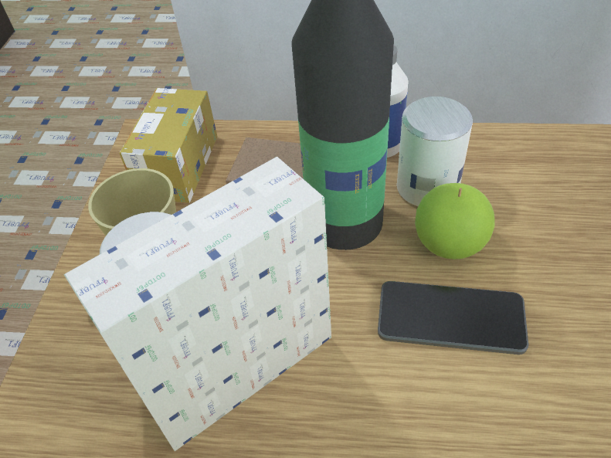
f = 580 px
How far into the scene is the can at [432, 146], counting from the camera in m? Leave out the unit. 0.60
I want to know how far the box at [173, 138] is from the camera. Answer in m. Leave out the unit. 0.67
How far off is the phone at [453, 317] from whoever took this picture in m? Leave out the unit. 0.57
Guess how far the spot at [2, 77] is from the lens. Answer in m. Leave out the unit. 2.23
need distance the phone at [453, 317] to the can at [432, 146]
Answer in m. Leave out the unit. 0.18
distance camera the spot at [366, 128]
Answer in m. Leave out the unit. 0.52
